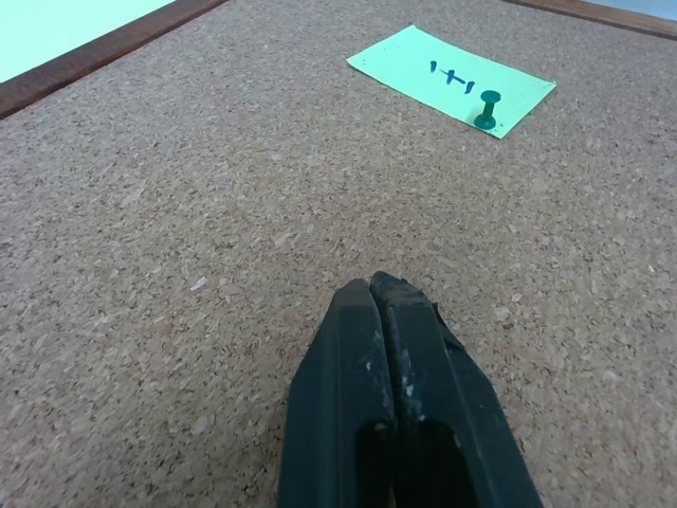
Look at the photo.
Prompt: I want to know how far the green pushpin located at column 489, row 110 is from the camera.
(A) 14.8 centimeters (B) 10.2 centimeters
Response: A

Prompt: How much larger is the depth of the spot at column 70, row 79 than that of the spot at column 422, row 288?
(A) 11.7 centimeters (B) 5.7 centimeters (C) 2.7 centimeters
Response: B

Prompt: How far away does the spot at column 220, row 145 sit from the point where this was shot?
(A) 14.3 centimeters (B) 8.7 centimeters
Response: A

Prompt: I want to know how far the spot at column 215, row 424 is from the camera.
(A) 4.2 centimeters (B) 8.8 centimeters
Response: B

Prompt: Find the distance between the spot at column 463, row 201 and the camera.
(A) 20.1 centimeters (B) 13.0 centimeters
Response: B

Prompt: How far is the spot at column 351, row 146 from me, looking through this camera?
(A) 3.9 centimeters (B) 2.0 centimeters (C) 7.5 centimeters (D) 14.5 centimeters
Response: D

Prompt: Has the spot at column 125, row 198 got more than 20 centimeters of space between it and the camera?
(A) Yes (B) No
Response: B

